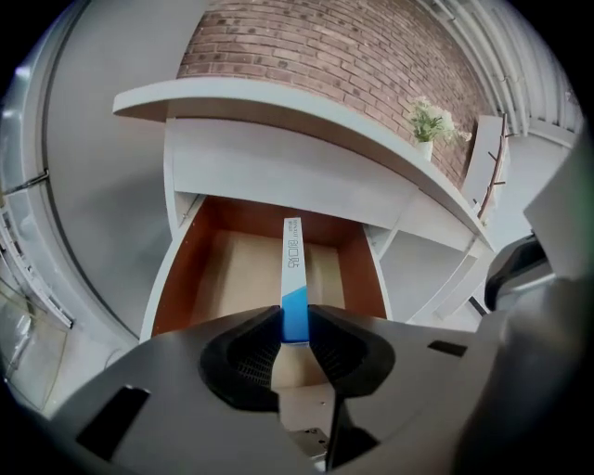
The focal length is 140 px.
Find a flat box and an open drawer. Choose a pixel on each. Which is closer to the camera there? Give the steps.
Flat box: pixel (294, 279), depth ≈ 11.9 cm
Open drawer: pixel (177, 279), depth ≈ 14.0 cm
Depths: 11.9 < 14.0
Closer: flat box
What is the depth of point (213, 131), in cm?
9.7
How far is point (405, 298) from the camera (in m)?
0.52
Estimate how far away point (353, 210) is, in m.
0.17
